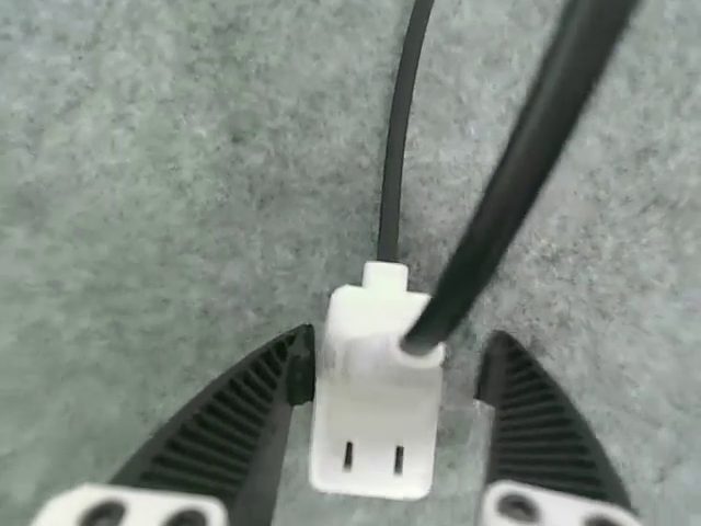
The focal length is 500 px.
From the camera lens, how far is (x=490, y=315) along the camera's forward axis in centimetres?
14.9

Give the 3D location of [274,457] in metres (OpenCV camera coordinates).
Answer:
(-0.014, 0.039, 0.097)

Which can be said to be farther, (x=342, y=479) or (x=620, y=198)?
(x=620, y=198)

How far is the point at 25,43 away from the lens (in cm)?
14.6

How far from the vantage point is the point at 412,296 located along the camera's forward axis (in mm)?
128

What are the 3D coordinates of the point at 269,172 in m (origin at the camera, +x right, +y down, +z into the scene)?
(-0.023, -0.025, 0.148)

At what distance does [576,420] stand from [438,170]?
83 mm

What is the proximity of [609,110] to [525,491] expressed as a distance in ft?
0.419

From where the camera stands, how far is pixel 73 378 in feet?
0.461

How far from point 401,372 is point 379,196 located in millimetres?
54

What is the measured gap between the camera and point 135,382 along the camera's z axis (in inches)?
5.56

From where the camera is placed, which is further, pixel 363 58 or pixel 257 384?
pixel 363 58

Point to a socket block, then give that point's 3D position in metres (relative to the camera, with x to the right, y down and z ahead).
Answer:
(372,433), at (0.007, 0.043, 0.121)

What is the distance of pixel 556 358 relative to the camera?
0.150 m

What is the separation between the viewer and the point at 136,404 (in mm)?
141

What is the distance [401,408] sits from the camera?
122 mm

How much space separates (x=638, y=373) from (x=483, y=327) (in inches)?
1.94
